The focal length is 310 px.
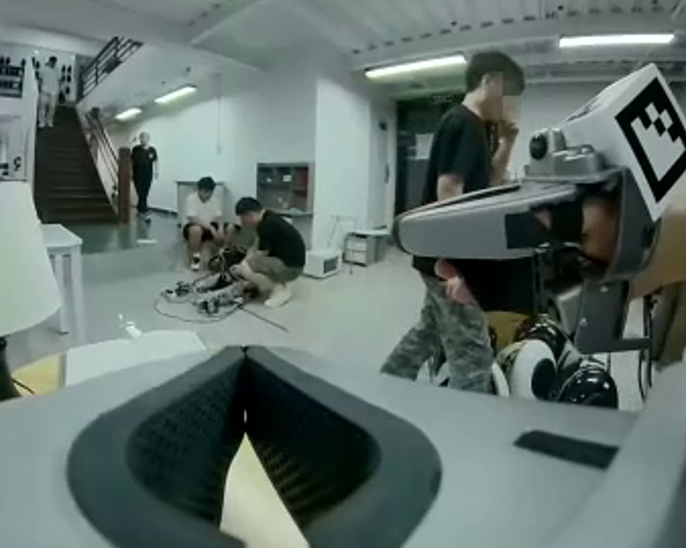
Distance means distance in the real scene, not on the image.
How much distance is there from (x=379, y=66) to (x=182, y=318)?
3.661m

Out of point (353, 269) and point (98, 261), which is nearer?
point (98, 261)

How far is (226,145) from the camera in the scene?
418.6cm

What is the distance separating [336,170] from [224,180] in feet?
5.941

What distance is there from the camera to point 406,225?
188mm

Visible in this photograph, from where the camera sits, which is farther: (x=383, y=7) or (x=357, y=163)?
(x=357, y=163)

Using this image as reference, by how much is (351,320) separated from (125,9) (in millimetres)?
3782

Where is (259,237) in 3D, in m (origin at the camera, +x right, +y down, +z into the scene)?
(-0.728, -0.312, 2.660)

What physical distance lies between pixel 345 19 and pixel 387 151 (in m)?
2.695

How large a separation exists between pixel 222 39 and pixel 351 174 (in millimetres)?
2490

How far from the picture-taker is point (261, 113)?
147.28 inches

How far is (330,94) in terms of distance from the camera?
3511 millimetres

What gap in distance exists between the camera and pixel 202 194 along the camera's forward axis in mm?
3336

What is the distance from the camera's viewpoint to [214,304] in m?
2.422

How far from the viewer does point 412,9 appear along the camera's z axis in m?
2.523

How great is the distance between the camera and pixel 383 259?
14.708ft

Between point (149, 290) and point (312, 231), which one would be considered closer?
point (149, 290)

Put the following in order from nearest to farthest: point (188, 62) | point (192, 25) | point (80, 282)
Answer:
point (80, 282)
point (192, 25)
point (188, 62)

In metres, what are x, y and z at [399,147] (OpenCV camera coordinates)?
(1.131, -2.246, 5.492)

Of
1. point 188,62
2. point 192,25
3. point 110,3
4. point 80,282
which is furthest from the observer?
point 188,62

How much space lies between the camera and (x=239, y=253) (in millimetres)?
3308

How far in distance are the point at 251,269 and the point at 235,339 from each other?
0.649 metres

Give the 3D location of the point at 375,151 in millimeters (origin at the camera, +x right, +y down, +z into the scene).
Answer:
(597, -1938, 4856)
